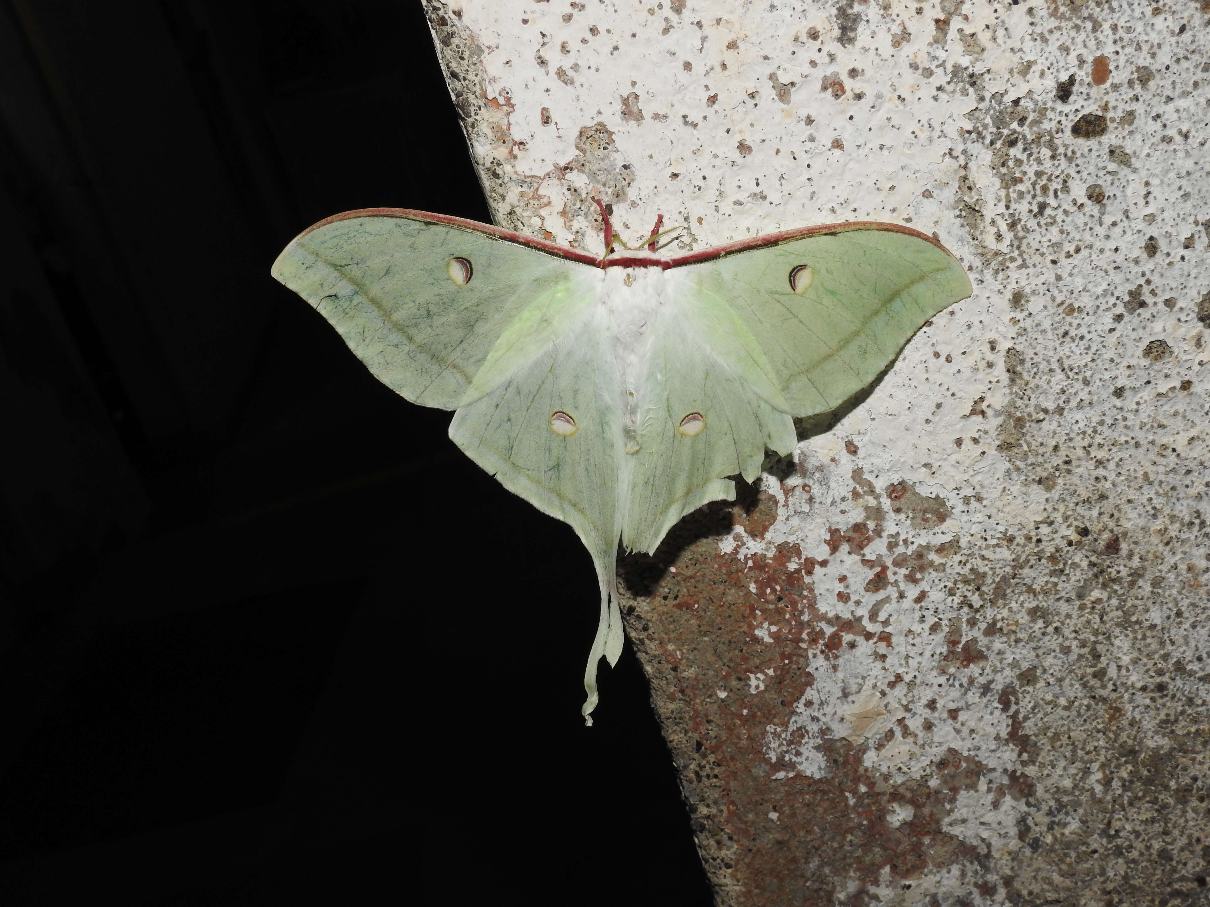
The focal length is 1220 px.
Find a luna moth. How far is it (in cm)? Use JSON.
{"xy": [621, 352], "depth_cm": 20.1}
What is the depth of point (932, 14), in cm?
21.3
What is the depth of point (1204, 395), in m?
0.229
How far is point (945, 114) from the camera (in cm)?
21.6
